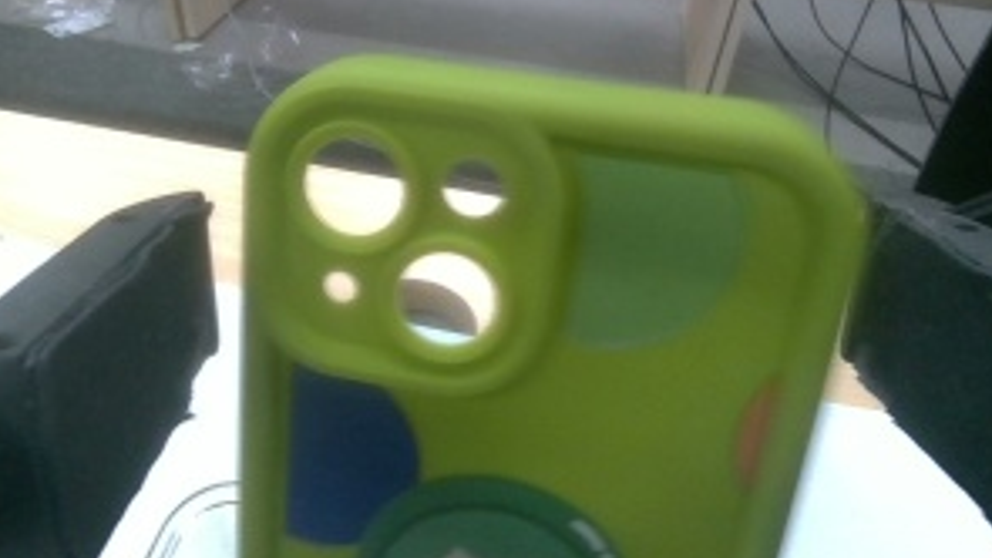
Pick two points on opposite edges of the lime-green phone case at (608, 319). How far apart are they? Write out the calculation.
Actual size ≈ 6.7 cm
Endpoints: (245, 315), (837, 322)
Size in pixels = sqrt((837 - 245)^2 + (322 - 315)^2) = 592 px
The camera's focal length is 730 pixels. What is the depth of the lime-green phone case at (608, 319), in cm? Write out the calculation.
Distance = focal length * actual size / size in pixels = 730 * 6.7 / 592 = 8.3 cm
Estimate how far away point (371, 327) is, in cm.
8.5
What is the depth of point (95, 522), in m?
0.069
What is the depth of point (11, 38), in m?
1.646
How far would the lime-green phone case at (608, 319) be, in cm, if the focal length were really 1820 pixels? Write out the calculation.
Distance = focal length * actual size / size in pixels = 1820 * 6.7 / 592 = 20.6 cm
